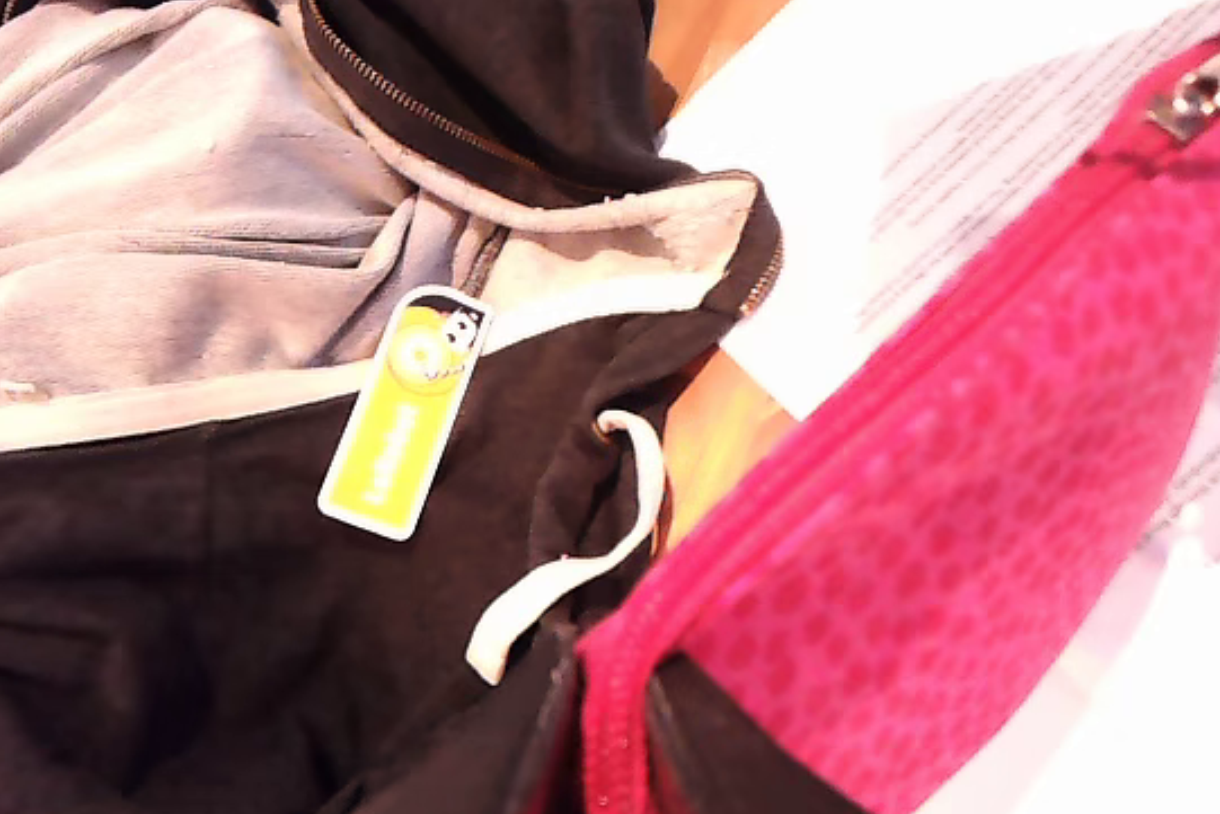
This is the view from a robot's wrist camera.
Question: Width of the yellow tag at pixel (x=398, y=434) please.
(A) 8.4 centimeters (B) 3.6 centimeters (C) 2.4 centimeters (D) 5.5 centimeters
Answer: B

Question: Give an estimate of the overall length of the yellow tag at pixel (x=398, y=434).
(A) 2.2 centimeters (B) 6.0 centimeters (C) 3.6 centimeters (D) 10.0 centimeters
Answer: D

